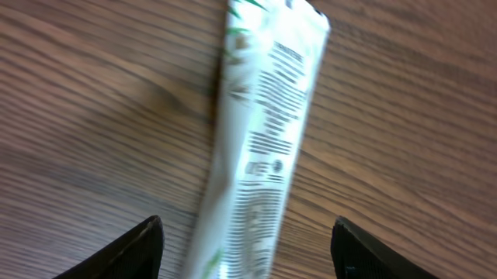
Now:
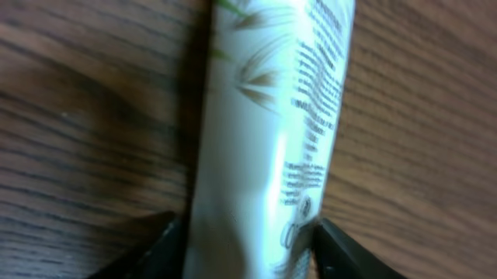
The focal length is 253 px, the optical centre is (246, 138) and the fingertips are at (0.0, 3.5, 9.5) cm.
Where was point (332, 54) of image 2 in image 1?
[293, 75]
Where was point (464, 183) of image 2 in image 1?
[438, 175]
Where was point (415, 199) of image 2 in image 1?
[387, 183]
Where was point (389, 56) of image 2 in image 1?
[360, 72]
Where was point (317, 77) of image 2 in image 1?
[276, 88]
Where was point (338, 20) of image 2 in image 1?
[302, 54]
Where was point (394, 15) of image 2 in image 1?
[364, 42]
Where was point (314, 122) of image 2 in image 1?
[277, 113]
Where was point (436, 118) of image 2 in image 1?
[407, 119]
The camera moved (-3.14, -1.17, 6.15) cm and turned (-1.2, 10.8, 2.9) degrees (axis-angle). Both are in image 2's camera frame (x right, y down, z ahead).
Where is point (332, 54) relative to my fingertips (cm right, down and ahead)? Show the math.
Same point in image 1: (293, 75)
Lens distortion: small
Without the rotation = (293, 75) rotated by (1.2, -10.8, -2.9) degrees = (242, 69)
Parallax in x = 242 - 332 = -90 px
Pixels from centre = 242 - 246 = -4 px
Depth = (focal length * move right - pixels from centre * move ahead) / parallax = (253 * (-3.14) - (-4) * 6.15) / (-90) = (-794.42 - (-24.6)) / (-90) = -769.82 / (-90) = 8.6 cm
Right of the camera = (x - centre x) * depth / focal length = (332 - 246) * 8.6 / 253 = 2.9 cm
Down from the camera = (y - centre y) * depth / focal length = (54 - 138) * 8.6 / 253 = -2.9 cm
From the fingertips = (right, down, depth) - fingertips = (2.9, -2.9, 8.6) - (0.0, 3.5, 9.5) = (2.9, -6.4, -0.9) cm
Would closing now pinch that exact spot? no
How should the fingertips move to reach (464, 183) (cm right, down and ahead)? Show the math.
Same point in image 1: (438, 175)
Lens distortion: small
Without the rotation = (438, 175) rotated by (1.2, -10.8, -2.9) degrees = (372, 158)
Parallax in x = 372 - 464 = -92 px
Pixels from centre = 372 - 246 = 126 px
Depth = (focal length * move right - pixels from centre * move ahead) / parallax = (253 * (-3.14) - 126 * 6.15) / (-92) = (-794.42 - 774.9) / (-92) = -1569.32 / (-92) = 17.1 cm
Right of the camera ≈ 15.0 cm
Down from the camera ≈ 3.1 cm
From the fingertips = (right, down, depth) - fingertips = (15.0, 3.1, 17.1) - (0.0, 3.5, 9.5) = (15.0, -0.4, 7.6) cm
Would closing now pinch that exact spot? no
